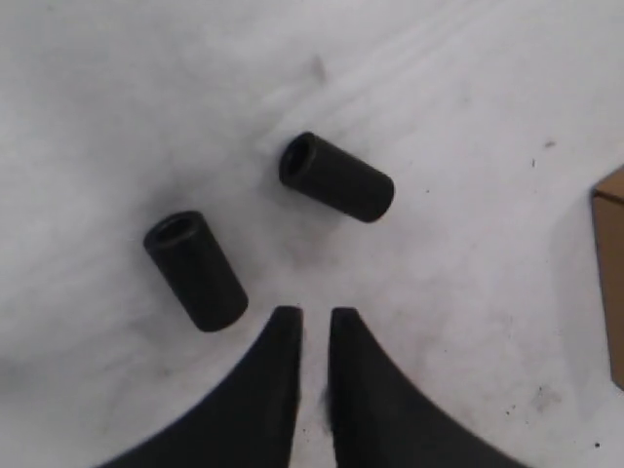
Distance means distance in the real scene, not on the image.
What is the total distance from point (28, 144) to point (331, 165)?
0.251 feet

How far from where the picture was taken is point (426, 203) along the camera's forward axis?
0.175 meters

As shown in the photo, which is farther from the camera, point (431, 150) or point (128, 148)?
point (431, 150)

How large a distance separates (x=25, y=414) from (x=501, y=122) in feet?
0.595

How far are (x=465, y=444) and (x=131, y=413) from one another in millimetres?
127

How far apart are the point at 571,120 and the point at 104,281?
177 millimetres

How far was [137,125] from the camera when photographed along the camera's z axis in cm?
12.6

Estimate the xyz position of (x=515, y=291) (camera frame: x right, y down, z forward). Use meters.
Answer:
(0.089, 0.034, 0.214)

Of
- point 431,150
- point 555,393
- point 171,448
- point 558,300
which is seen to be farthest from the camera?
point 555,393

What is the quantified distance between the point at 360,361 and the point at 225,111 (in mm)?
78

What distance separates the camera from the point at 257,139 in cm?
14.0

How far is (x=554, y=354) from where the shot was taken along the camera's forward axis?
0.245 meters

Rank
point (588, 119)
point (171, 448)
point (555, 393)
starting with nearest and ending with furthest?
point (171, 448) < point (588, 119) < point (555, 393)

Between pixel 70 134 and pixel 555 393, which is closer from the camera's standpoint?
pixel 70 134

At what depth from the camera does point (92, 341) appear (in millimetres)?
143

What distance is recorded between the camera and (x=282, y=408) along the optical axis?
0.251 ft

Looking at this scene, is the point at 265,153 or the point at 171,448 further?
the point at 265,153

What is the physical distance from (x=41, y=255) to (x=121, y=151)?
0.114 ft

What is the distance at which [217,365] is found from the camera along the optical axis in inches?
6.46

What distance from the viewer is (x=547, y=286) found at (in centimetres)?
22.2

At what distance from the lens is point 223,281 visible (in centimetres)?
13.7

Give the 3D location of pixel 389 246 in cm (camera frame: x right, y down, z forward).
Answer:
(2.8, 1.2, 17.5)

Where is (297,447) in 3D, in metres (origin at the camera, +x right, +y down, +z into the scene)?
(-0.006, 0.094, 0.195)
